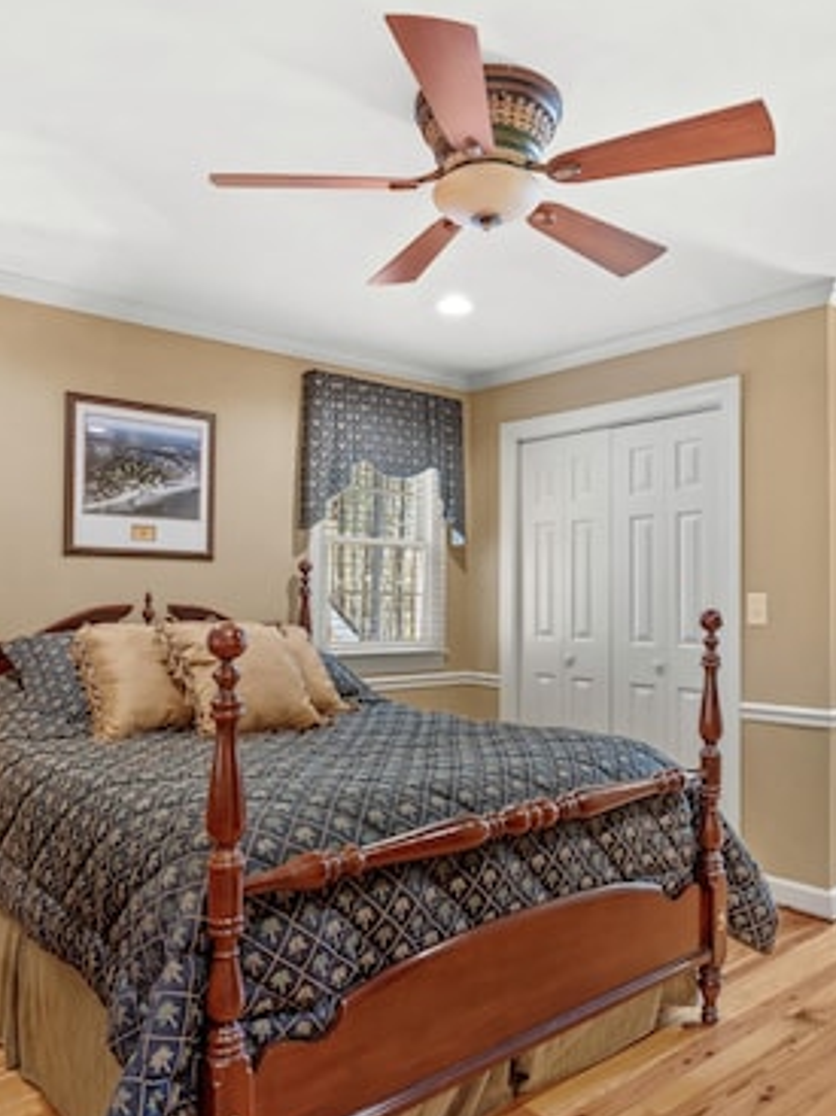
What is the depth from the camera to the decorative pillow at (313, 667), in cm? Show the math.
Edges: (286, 625), (335, 715)
True size across the view ≈ 38.4 cm
Apparent size = √((335 − 286)² + (715 − 625)²) = 102 px
Focal length ≈ 910 px
Distance = focal length × true size ÷ apparent size = 910 × 38.4 ÷ 102 = 342.6 cm
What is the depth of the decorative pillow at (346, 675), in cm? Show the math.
Edges: (322, 651), (374, 701)
True size across the view ≈ 29.3 cm
Apparent size = √((374 − 322)² + (701 − 651)²) = 72 px
Distance = focal length × true size ÷ apparent size = 910 × 29.3 ÷ 72 = 370.3 cm
